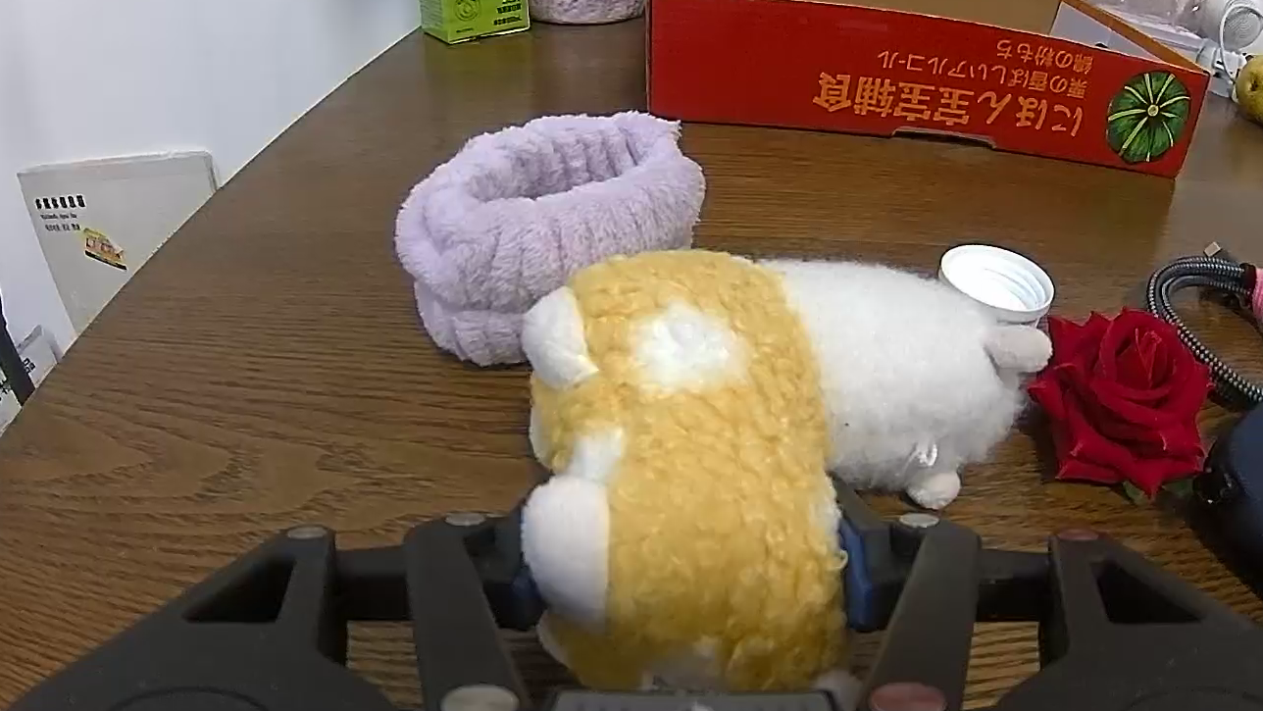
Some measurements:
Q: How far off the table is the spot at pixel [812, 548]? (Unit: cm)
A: 4.6
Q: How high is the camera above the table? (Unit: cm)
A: 13.8
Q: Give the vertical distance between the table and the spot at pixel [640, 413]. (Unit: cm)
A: 5.4
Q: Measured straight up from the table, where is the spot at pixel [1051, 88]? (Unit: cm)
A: 4.3
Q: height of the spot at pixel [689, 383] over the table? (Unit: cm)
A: 5.5
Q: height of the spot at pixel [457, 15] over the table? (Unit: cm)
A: 2.4
